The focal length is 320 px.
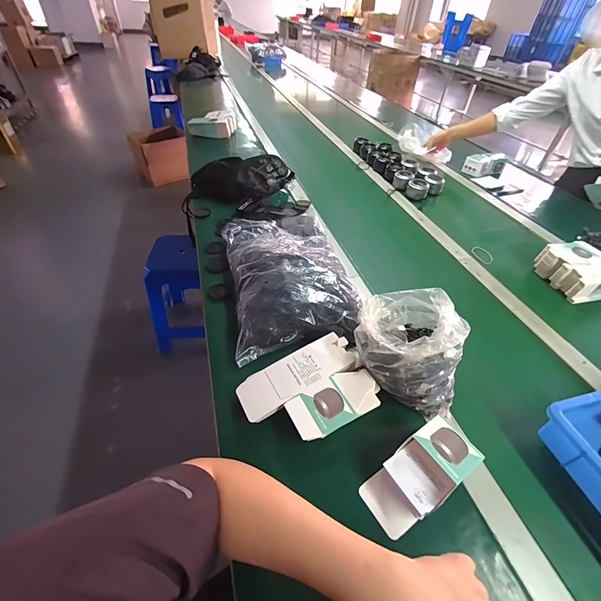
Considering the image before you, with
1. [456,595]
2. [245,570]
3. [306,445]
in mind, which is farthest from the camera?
[306,445]

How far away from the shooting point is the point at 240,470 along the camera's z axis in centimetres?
37.1

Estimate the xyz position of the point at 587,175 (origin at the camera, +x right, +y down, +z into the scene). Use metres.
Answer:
(1.083, -0.471, 1.195)

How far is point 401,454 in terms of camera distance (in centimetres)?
44.9

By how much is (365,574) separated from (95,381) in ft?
4.939

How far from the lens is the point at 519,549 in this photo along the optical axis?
1.361 ft

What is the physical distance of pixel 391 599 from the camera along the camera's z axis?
0.889ft

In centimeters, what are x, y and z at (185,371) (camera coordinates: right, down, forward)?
(-55.8, 34.3, 153.3)

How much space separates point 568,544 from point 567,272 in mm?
618

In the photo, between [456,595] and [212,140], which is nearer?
[456,595]

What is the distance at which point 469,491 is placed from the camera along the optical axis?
462 mm

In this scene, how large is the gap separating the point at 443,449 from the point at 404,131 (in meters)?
1.489

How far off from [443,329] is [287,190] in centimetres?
88.5

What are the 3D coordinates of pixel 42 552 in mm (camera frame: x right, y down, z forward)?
(-152, 149, 187)

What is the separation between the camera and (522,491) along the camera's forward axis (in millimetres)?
486

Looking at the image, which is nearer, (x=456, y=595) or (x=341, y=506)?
(x=456, y=595)

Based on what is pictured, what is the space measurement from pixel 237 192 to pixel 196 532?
96.2cm

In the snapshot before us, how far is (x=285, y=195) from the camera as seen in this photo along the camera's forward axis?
3.869ft

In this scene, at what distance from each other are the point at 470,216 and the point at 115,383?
73.13 inches

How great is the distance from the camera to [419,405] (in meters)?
0.541

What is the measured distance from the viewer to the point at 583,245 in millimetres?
854

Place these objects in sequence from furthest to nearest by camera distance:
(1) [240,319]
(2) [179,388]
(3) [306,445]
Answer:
1. (2) [179,388]
2. (1) [240,319]
3. (3) [306,445]
